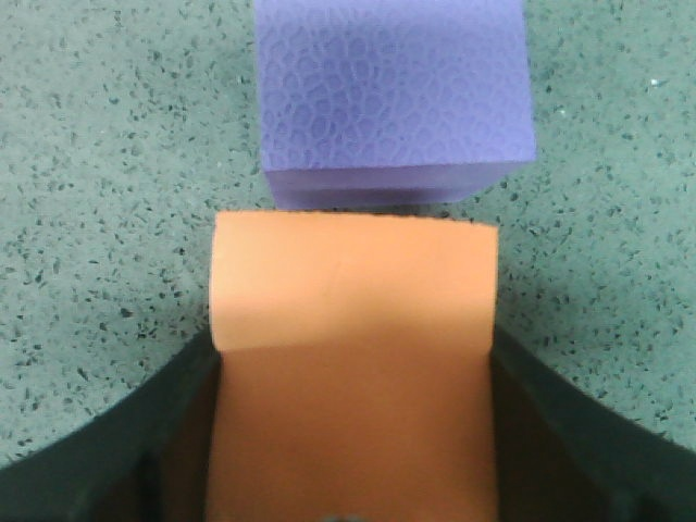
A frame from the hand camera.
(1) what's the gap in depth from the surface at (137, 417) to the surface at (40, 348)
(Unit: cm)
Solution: The gap is 8.3 centimeters.
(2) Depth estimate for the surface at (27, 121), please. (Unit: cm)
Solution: 16.9 centimeters.
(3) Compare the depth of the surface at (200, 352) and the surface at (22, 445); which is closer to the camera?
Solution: Pretty sure it's the surface at (200, 352).
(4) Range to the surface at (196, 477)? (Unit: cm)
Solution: Maybe 9.1 centimeters.
